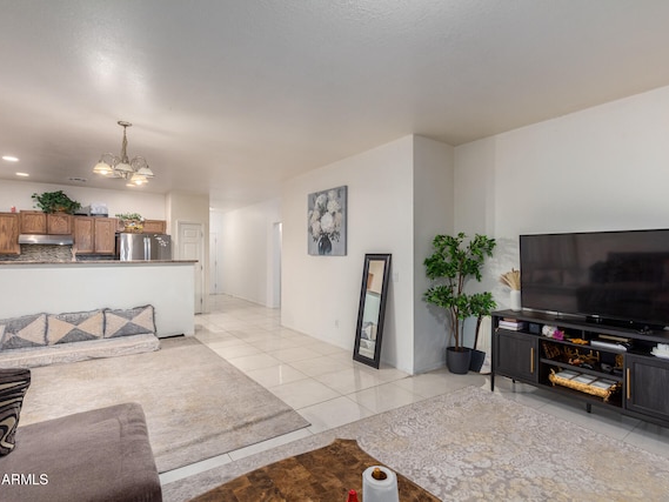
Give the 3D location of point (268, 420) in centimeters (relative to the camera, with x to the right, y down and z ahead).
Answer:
(-54, 139, 293)

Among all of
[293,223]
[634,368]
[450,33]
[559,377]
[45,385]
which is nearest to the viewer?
[450,33]

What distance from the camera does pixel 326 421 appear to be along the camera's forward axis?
2.93 metres

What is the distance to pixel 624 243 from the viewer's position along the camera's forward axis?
9.40 ft

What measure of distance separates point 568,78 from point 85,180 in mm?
7629

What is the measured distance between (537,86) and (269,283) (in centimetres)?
711

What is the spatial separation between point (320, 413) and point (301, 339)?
2650 millimetres

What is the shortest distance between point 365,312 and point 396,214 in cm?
134

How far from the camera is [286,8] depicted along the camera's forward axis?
2.02 metres

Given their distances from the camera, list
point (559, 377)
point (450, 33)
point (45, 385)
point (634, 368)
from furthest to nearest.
point (45, 385) → point (559, 377) → point (634, 368) → point (450, 33)

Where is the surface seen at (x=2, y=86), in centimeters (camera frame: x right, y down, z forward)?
(-274, -136, 299)

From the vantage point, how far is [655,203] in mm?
2957

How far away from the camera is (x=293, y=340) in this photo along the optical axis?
5.63 meters

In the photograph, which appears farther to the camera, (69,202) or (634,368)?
(69,202)

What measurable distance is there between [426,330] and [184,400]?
268 centimetres

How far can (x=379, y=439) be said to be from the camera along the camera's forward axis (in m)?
2.63

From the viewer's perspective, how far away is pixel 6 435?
5.14 feet

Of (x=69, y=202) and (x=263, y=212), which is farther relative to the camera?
(x=263, y=212)

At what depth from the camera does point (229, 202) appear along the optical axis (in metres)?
9.33

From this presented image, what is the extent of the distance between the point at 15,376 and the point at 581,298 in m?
3.97

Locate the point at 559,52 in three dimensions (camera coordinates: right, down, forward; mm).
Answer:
(1537, -1359, 2403)

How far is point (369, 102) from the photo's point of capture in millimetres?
3266
